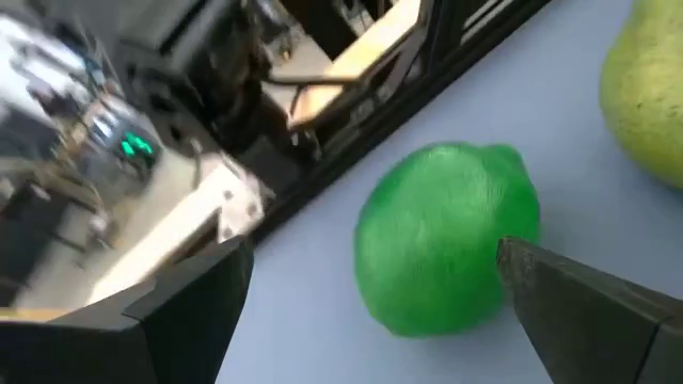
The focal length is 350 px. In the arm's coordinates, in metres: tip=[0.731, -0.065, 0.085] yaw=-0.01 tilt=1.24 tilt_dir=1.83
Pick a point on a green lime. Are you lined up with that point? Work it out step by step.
Green lime: pixel (442, 251)
Where the gripper would land if lowered straight down: (411, 285)
Offset right in the picture ≈ 0.015 m
Offset up in the picture ≈ 0.006 m
Picture right, in the arm's axes = (cos(yaw), sin(yaw)) = (cos(-0.01), sin(-0.01)) = (1.000, -0.010)
Picture up, in the arm's axes = (-sin(yaw), cos(yaw)) = (0.010, 1.000)
Move = offset right · picture right + offset up · picture up = 0.015 · (1.000, -0.010) + 0.006 · (0.010, 1.000) = (0.015, 0.006) m
Goal = tip + move = (0.731, -0.065) + (0.015, 0.006) = (0.746, -0.059) m
Length of the move = √(0.015² + 0.006²) = 0.016 m
Lined up (within 0.02 m)? 0.016 < 0.02, so yes
